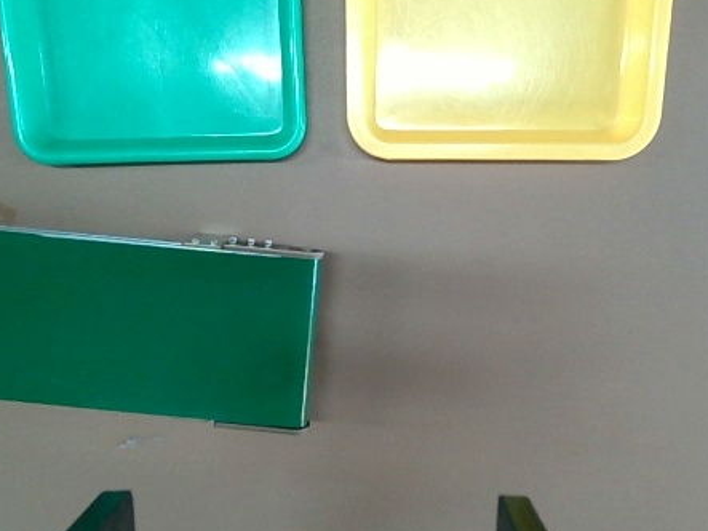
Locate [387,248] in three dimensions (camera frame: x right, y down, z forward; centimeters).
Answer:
(3.1, -1.5, 57.0)

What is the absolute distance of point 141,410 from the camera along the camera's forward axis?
53.0 centimetres

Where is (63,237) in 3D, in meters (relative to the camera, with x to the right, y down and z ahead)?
(-0.238, -0.023, 0.508)

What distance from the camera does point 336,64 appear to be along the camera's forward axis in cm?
54.2

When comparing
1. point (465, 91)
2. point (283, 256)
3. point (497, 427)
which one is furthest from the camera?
point (497, 427)

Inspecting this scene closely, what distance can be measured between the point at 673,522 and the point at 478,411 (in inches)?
9.33

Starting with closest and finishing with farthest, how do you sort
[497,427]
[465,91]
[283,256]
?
[283,256] < [465,91] < [497,427]

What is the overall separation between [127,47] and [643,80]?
0.443 metres

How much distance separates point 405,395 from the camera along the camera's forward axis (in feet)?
1.955

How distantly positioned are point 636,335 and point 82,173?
53.6 cm

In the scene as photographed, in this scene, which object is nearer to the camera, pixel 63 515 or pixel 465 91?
pixel 465 91

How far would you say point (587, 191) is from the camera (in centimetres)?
55.5

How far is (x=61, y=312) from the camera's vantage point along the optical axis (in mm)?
518

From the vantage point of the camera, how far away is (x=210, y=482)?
618 millimetres

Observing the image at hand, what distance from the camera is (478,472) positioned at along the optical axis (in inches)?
23.96

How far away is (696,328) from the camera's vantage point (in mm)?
576

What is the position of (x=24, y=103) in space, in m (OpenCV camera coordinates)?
(-0.284, -0.140, 0.537)

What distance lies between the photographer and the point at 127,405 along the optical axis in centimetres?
53.0

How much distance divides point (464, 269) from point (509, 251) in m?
0.044

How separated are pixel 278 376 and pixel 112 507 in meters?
0.393

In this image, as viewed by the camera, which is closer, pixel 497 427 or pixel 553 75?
pixel 553 75

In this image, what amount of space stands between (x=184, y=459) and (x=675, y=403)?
486 millimetres

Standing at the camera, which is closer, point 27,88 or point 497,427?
point 27,88
